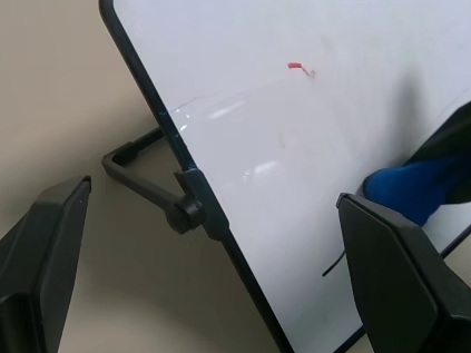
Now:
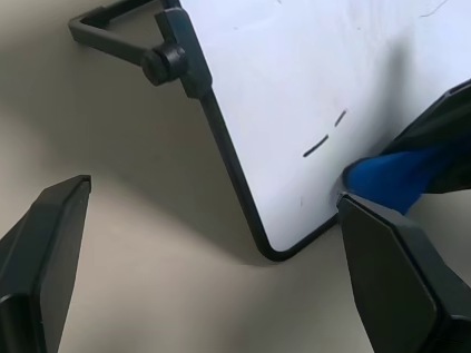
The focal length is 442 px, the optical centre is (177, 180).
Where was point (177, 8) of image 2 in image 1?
[193, 169]
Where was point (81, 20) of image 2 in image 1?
[113, 158]
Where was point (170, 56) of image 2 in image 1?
[190, 210]
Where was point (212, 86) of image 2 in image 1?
[229, 228]
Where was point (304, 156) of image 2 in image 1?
[323, 275]
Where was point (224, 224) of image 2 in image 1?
[254, 341]
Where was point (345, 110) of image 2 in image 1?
hidden
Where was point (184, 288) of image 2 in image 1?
out of view
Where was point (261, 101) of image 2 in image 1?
[275, 233]
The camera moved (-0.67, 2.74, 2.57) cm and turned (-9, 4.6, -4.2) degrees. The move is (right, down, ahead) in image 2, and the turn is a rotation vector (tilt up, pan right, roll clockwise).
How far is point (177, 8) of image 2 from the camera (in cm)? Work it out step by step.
Match in image 1: (193, 169)
Lens distortion: small
With the camera's turn undone = (193, 169) rotated by (9, -4.6, 4.2) degrees = (161, 99)
Parallax in y = 99 - 8 = 91 px
Pixels from centre = 99 - 180 = -81 px
Depth = (focal length · move down - pixels from centre · move ahead) / parallax = (442 · 2.74 - (-81) · 2.57) / 91 = (1211.08 - (-208.17)) / 91 = 1419.25 / 91 = 15.6 cm
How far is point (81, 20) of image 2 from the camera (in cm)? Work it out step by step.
Match in image 1: (113, 158)
Lens distortion: small
With the camera's turn undone = (113, 158) rotated by (9, -4.6, 4.2) degrees = (79, 80)
Parallax in y = 80 - 20 = 60 px
Pixels from centre = 80 - 180 = -100 px
Depth = (focal length · move down - pixels from centre · move ahead) / parallax = (442 · 2.74 - (-100) · 2.57) / 60 = (1211.08 - (-257)) / 60 = 1468.08 / 60 = 24.5 cm
